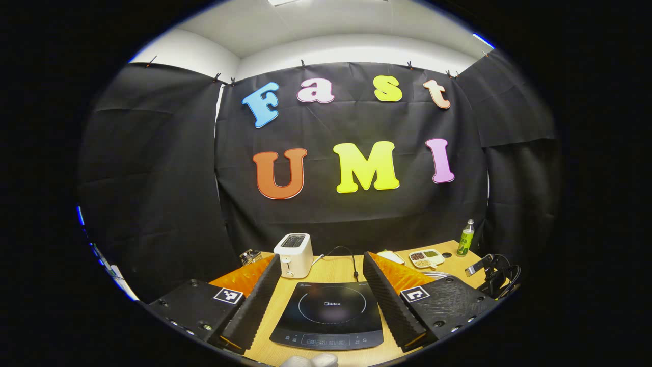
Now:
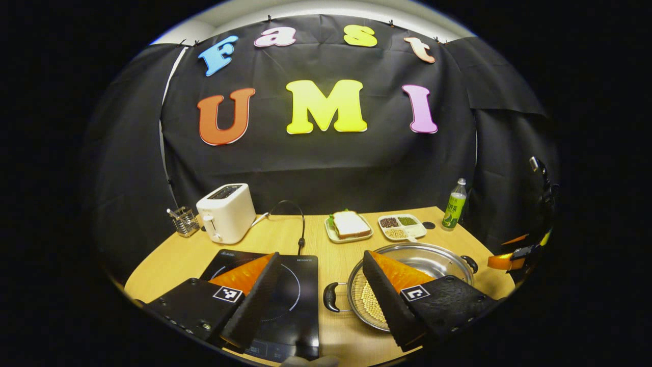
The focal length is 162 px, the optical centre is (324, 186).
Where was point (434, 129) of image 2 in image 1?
[451, 178]
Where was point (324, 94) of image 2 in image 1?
[364, 156]
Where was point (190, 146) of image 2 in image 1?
[248, 196]
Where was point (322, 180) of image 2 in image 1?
[366, 227]
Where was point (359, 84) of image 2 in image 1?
[392, 145]
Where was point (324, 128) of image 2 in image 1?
[366, 188]
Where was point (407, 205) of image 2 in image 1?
[431, 241]
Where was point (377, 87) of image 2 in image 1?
[405, 146]
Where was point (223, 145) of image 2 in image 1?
[281, 199]
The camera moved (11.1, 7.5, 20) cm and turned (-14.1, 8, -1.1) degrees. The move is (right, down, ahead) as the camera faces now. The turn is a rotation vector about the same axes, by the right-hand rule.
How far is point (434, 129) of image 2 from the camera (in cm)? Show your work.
Same point in image 1: (451, 178)
Lens distortion: too large to triangulate
Depth ≈ 64.0 cm
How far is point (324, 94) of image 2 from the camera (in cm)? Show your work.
Same point in image 1: (364, 156)
Lens distortion: too large to triangulate
Depth ≈ 61.4 cm
